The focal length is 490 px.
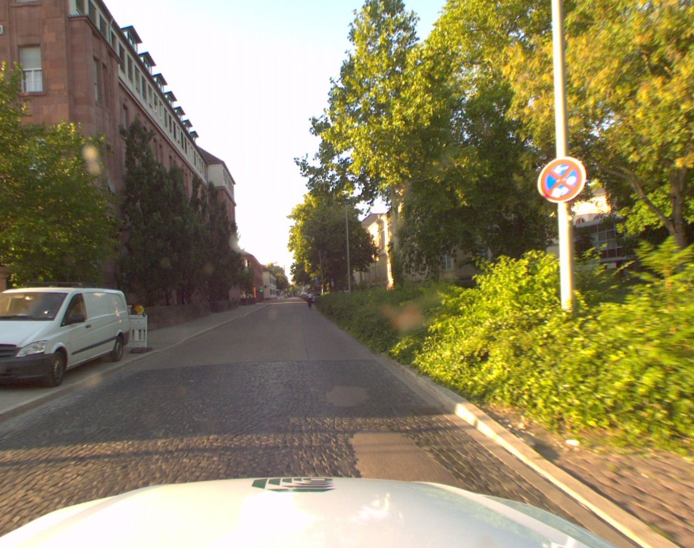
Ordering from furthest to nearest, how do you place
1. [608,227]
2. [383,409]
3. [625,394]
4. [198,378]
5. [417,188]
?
1. [608,227]
2. [417,188]
3. [198,378]
4. [383,409]
5. [625,394]

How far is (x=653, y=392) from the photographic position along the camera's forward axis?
16.9ft

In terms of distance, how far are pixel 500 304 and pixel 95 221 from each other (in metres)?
10.7

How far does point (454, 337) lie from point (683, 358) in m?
4.77

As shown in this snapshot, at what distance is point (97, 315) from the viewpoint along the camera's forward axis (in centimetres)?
1059

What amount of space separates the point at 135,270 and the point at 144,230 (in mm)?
2169

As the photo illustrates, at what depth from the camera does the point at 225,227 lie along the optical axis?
5233 cm

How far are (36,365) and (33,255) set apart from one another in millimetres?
4638

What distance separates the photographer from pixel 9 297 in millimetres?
9409

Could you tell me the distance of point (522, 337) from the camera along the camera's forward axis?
22.7ft

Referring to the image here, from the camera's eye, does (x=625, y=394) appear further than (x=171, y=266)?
No

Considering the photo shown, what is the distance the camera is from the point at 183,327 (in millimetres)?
27077

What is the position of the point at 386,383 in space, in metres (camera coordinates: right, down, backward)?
(0.64, 1.95, -8.96)

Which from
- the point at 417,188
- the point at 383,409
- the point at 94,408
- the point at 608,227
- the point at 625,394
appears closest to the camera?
the point at 625,394

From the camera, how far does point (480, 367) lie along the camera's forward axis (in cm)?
730

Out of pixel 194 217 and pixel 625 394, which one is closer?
pixel 625 394

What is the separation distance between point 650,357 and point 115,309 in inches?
436

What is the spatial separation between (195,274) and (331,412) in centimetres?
2639

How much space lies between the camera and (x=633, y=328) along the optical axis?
555 centimetres

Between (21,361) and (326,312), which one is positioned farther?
(326,312)

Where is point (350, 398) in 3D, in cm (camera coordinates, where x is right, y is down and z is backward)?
(0, 191, -763)

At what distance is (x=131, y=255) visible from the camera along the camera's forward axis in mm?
24737

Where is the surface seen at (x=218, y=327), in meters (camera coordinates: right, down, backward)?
(-7.38, 3.00, -26.98)
